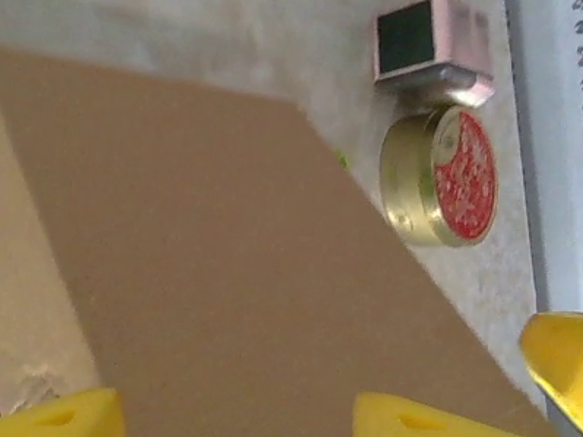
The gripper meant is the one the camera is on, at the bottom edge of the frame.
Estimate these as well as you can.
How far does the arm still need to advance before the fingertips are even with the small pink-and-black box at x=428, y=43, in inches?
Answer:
11.9 inches
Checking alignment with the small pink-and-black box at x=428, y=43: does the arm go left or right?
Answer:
right
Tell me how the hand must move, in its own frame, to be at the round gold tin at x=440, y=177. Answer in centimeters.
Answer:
13.2 centimeters right, 7.3 centimeters down, 27.6 centimeters forward
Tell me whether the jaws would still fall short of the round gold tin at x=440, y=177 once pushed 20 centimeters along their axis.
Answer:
yes
